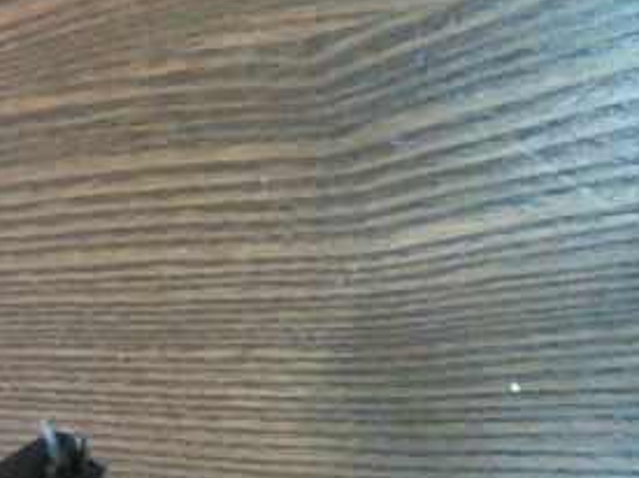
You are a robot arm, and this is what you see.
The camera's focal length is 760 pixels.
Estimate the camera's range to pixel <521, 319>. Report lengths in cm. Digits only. 13.1
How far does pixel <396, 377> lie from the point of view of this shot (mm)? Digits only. 146
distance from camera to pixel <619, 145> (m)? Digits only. 0.117
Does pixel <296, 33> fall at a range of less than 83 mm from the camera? no
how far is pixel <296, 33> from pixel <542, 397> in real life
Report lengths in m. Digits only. 0.082
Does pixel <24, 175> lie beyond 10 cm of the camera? yes
